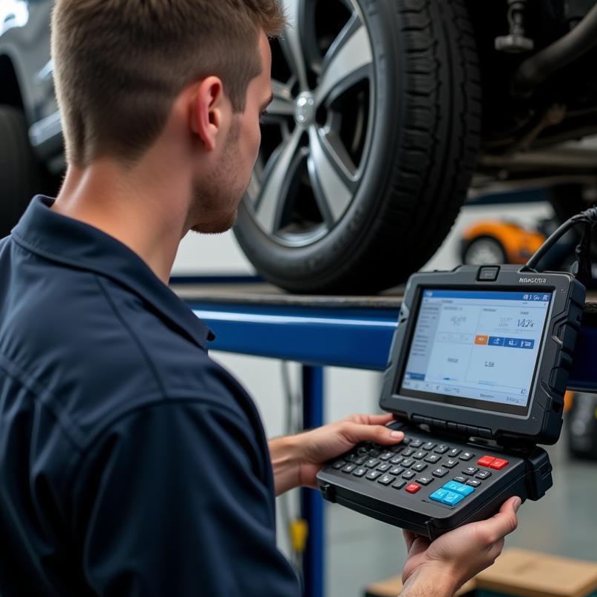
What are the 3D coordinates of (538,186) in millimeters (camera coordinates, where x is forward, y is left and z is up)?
(2482, -721, 337)

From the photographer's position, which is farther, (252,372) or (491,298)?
(252,372)

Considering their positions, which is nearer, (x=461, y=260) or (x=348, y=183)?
(x=348, y=183)

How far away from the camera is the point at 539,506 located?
15.4 feet

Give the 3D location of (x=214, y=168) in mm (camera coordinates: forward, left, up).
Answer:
(728, 74, 114)

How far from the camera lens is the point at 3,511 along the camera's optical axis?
1.98ft

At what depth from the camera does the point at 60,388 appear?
0.57 metres

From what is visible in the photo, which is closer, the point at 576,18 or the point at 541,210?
the point at 576,18

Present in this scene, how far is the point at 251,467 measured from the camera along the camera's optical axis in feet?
2.03

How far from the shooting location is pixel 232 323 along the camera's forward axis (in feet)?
4.52

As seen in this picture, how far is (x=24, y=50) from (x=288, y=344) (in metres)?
1.72

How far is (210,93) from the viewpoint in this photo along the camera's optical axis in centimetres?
69

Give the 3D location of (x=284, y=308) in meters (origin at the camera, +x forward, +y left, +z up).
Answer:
(1.26, 0.02, -0.02)

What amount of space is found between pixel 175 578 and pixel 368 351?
60 cm

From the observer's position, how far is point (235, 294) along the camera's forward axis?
1486 millimetres

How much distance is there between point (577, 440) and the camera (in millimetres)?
5580

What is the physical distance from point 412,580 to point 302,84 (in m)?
0.84

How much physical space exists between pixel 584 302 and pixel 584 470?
196 inches

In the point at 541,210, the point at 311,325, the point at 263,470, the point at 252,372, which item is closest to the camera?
the point at 263,470

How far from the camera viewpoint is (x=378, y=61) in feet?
3.79

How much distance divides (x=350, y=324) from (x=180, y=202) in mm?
459

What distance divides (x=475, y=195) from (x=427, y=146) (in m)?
2.03

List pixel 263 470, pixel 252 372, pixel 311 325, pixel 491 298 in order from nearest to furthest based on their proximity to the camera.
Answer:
1. pixel 263 470
2. pixel 491 298
3. pixel 311 325
4. pixel 252 372
